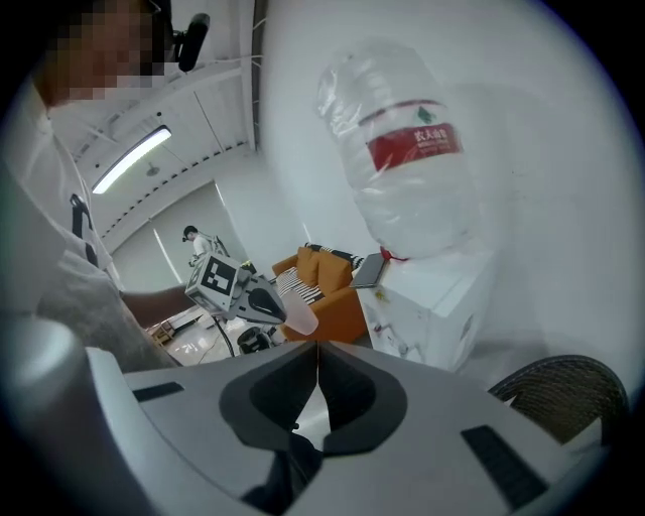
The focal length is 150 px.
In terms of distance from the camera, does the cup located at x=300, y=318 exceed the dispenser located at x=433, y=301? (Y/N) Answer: Y
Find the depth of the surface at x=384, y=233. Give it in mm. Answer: 313
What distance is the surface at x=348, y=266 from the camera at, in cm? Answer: 99.9
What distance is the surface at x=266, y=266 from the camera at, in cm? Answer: 287.7
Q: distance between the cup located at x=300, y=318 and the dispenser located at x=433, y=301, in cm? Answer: 27.5
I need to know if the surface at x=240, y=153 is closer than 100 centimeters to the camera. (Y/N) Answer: N
